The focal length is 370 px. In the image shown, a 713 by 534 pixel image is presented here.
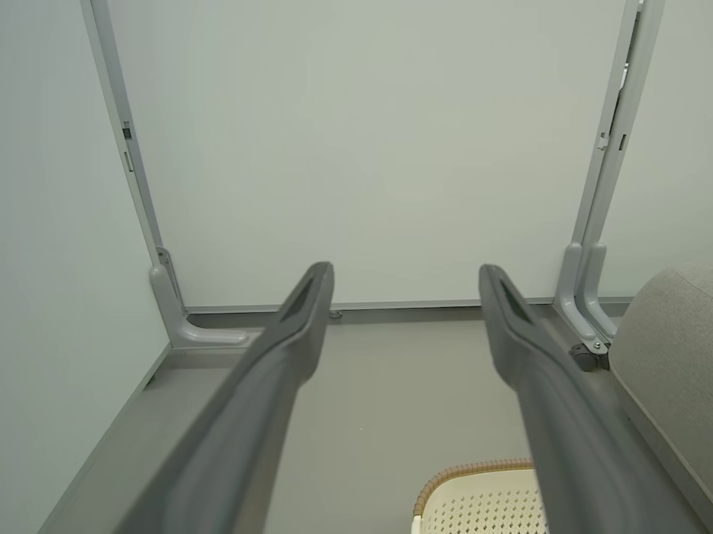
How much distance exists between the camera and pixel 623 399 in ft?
1.992

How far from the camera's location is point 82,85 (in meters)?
0.543

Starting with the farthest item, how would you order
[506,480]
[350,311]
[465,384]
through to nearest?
[350,311], [465,384], [506,480]

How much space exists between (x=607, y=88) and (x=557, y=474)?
0.886m

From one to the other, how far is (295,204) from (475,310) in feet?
1.857

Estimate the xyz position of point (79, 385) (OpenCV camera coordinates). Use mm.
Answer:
(-393, 169, 553)

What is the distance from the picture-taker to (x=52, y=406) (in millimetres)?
504

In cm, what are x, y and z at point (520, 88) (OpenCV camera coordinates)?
(32.7, -35.8, 68.5)

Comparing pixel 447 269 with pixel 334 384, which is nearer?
pixel 334 384

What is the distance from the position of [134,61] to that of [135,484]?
2.373 ft

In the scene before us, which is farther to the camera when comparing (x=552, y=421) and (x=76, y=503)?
(x=76, y=503)

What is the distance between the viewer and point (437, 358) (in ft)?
2.751

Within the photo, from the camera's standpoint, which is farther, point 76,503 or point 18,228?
point 76,503

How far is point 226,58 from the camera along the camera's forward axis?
0.668 meters

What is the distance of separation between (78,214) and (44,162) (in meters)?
0.085

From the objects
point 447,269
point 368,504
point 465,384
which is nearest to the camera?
point 368,504

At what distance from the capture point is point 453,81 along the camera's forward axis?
68.1 cm

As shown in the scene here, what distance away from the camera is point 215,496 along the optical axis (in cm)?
5.7

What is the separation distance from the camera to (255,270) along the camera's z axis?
0.872 meters

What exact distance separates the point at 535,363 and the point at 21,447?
612 mm

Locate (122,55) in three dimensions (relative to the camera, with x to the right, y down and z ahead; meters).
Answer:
(-0.416, -0.379, 0.665)

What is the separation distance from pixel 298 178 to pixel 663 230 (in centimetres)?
88.5

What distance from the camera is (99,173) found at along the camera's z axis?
0.587 meters
